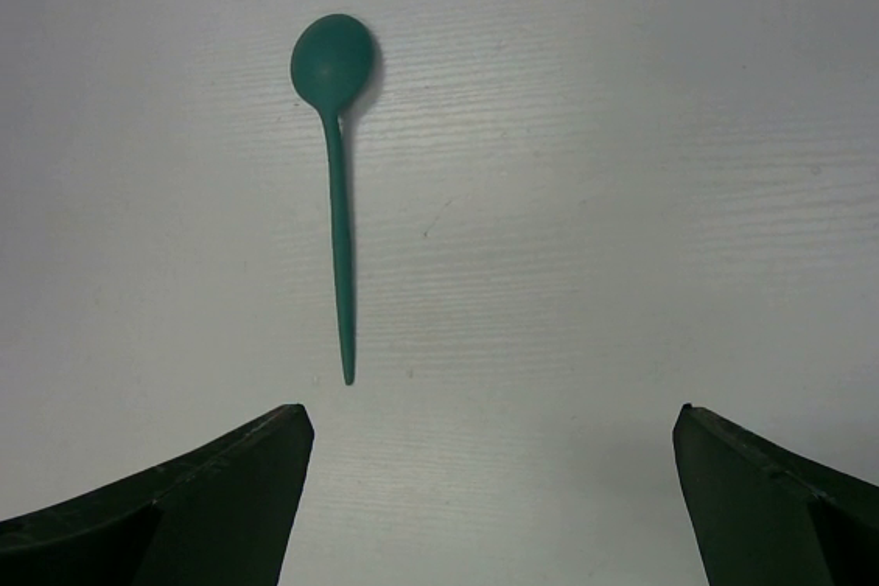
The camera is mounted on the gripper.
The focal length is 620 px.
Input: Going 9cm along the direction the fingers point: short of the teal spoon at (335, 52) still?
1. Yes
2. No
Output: 1
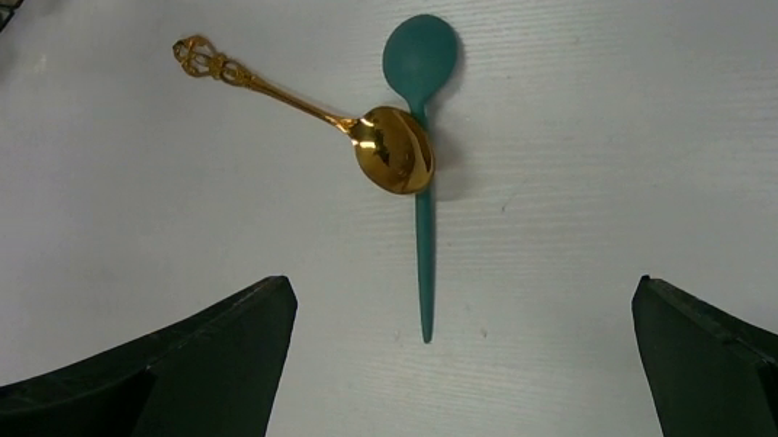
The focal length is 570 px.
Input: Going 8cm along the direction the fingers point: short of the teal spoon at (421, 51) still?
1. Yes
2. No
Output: 1
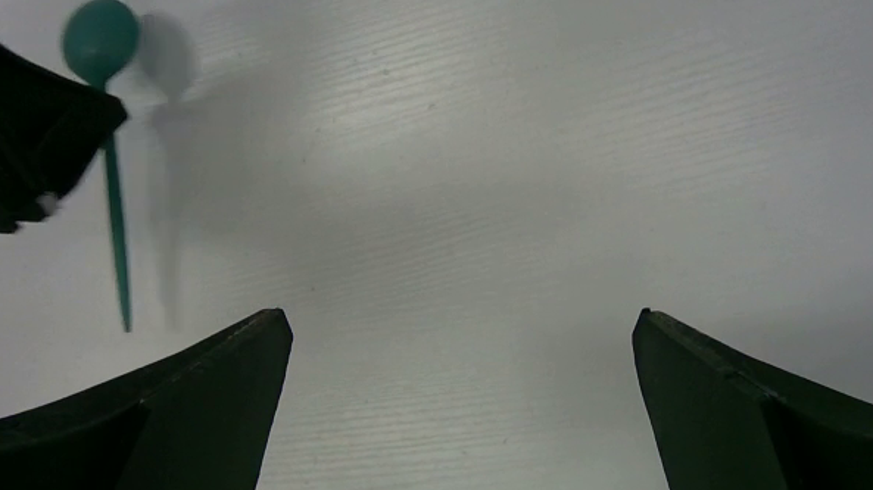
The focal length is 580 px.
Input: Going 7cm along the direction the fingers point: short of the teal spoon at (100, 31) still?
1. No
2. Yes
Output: 2
